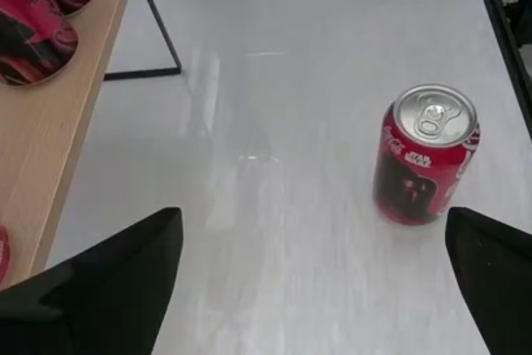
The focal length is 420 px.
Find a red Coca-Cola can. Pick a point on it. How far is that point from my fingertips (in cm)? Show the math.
Where the fingertips would meet: at (310, 224), depth ≈ 11.0 cm
Red Coca-Cola can: at (427, 156), depth ≈ 27.5 cm
Ahead = object depth - fingertip depth = 27.5 - 11.0 = 16.5 cm
Right of the fingertips ≈ 9.2 cm
Down from the fingertips ≈ -1.5 cm
Total distance = √(ahead² + right² + down²) = √(16.5² + 9.2² + (-1.5)²) = 19.0 cm
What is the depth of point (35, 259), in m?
0.23
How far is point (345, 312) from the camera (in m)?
0.34
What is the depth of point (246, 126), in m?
0.45
